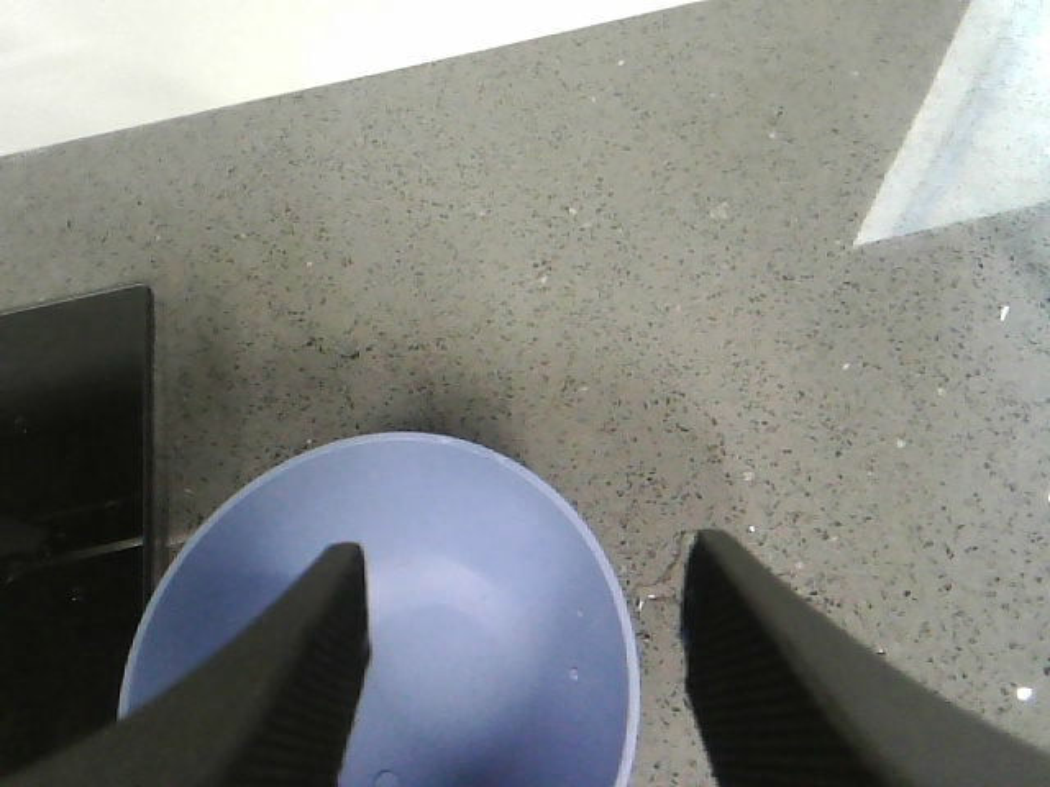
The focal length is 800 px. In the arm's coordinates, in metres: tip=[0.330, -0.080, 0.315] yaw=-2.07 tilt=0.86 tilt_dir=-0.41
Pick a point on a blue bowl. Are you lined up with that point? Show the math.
Blue bowl: at (501, 681)
Where the gripper would land if lowered vertically: (592, 710)
Error right in the picture ≈ -0.035 m
Error up in the picture ≈ 0.015 m
Picture right, in the arm's axes = (cos(yaw), sin(yaw)) = (cos(-2.07), sin(-2.07)) = (-0.479, -0.878)
Picture up, in the arm's axes = (-sin(yaw), cos(yaw)) = (0.878, -0.479)
Move = error right × picture right + error up × picture up = -0.035 × (-0.479, -0.878) + 0.015 × (0.878, -0.479) = (0.030, 0.024) m
Target = tip + move = (0.330, -0.080) + (0.030, 0.024) = (0.360, -0.056) m
Distance to move = √(0.030² + 0.024²) = 0.038 m
Lined up (within 0.02 m)? 0.038 ≥ 0.02, so no
